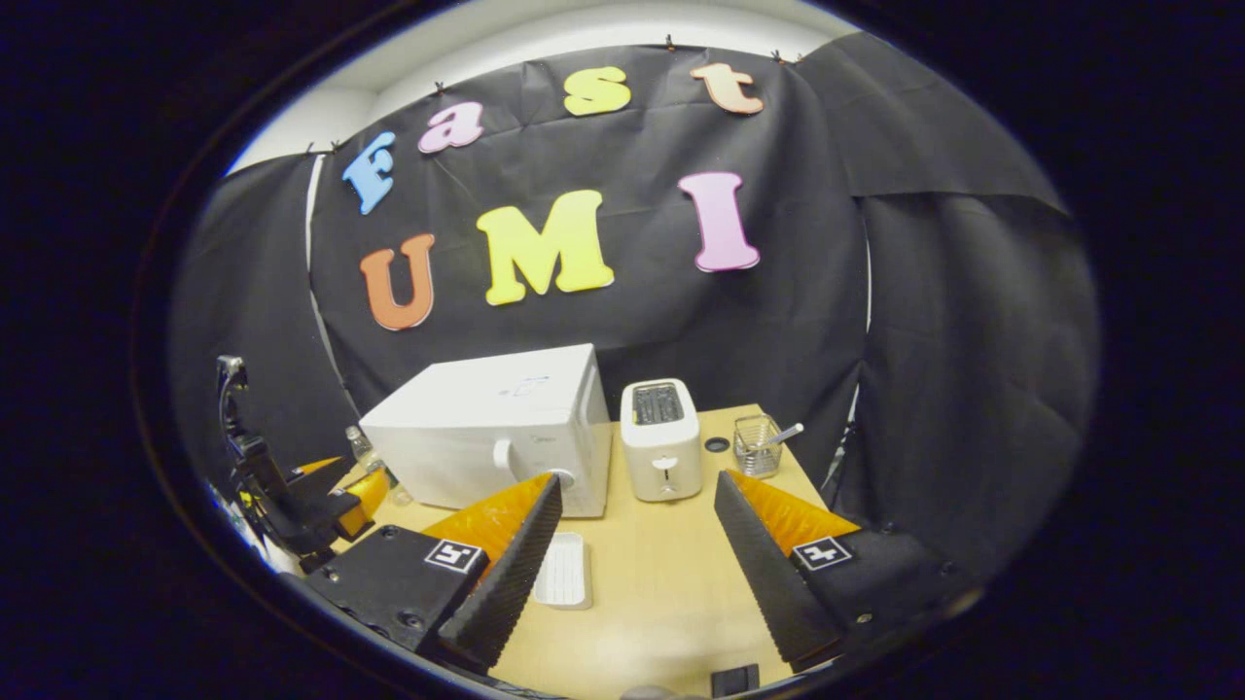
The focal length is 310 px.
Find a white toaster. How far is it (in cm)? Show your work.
Pixel: (658, 424)
Endpoints: (624, 445), (700, 434)
Size in pixels = √((700 − 624)² + (445 − 434)²) = 77 px
True size ≈ 11.6 cm
Distance = focal length × true size ÷ size in pixels = 310 × 11.6 ÷ 77 = 46.7 cm
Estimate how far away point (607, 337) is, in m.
0.82
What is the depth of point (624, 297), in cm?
79.2
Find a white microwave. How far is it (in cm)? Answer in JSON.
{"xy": [494, 419], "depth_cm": 38.5}
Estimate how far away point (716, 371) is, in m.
0.84
